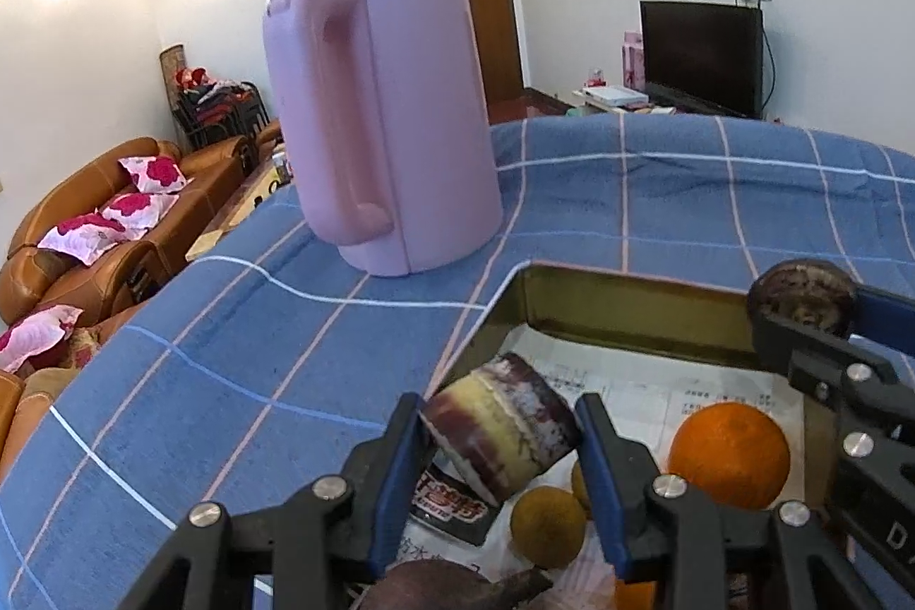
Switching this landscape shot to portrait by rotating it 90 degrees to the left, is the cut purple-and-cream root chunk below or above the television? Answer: Below
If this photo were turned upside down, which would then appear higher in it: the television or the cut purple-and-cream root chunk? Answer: The cut purple-and-cream root chunk
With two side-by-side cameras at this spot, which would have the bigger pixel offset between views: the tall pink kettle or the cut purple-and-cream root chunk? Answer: The cut purple-and-cream root chunk
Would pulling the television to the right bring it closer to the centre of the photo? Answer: No
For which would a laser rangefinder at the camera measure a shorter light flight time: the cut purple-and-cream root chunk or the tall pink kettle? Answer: The cut purple-and-cream root chunk
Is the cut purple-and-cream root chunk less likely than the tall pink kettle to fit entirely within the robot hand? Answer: No
